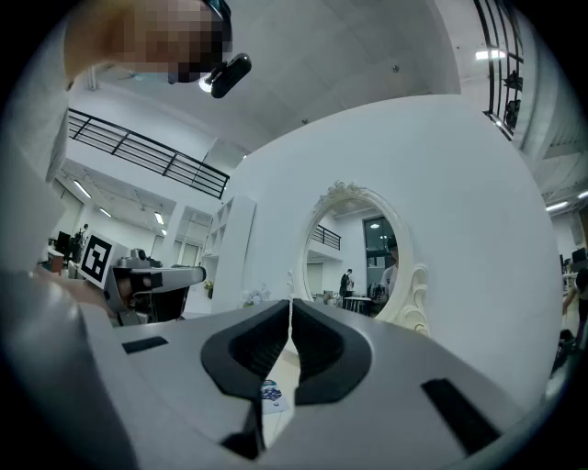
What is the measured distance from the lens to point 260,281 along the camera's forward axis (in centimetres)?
93.4

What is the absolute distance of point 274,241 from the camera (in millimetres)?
950

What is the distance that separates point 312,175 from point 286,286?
0.704m

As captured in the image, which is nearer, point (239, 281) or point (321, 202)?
point (321, 202)

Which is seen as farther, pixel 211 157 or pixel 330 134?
pixel 211 157

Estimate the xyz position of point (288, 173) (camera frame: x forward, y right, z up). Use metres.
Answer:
(1.087, -0.050, 0.477)

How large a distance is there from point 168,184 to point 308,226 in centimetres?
320.2

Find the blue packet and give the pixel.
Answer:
(271, 393)

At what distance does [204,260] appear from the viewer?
5.228ft

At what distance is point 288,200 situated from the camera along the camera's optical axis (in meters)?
0.984

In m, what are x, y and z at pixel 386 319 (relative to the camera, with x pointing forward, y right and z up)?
(0.354, 0.293, -0.283)

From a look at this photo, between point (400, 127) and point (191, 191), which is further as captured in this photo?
point (191, 191)

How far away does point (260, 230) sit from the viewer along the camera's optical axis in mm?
1150

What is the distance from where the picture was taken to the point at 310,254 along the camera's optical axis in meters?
0.726

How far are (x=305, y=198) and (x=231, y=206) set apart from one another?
77.8 centimetres

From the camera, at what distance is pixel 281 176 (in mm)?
1161

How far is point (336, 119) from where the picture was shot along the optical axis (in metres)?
0.883

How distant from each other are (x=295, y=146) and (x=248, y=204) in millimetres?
730
